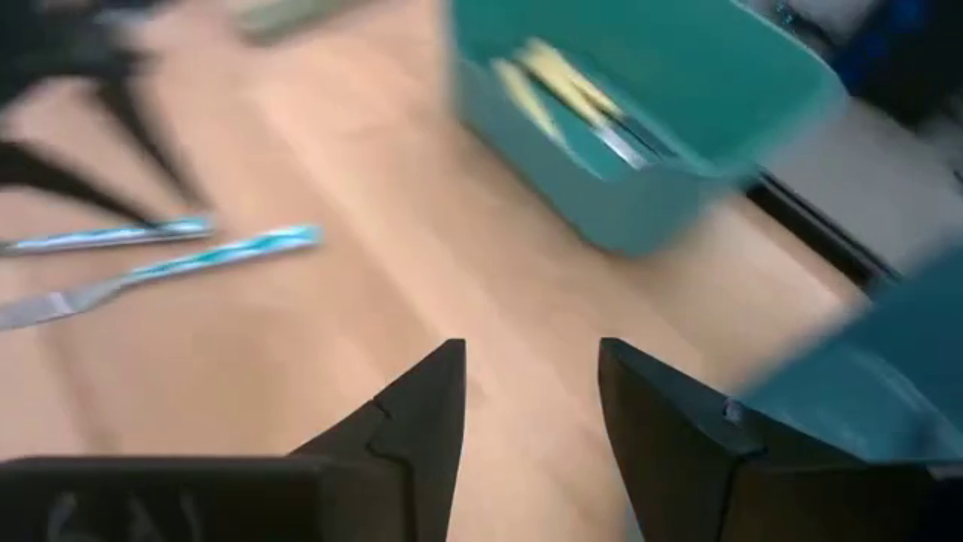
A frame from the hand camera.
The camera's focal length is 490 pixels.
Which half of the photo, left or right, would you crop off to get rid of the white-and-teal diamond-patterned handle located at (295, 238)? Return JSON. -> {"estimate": "left"}
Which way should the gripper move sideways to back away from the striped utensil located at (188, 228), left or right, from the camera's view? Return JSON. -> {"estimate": "right"}
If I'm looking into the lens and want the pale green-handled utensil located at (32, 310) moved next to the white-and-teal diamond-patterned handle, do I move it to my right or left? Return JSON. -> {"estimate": "left"}
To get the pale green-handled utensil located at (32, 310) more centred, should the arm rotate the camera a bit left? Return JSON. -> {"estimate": "yes"}
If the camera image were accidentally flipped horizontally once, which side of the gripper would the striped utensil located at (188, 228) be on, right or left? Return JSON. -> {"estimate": "right"}
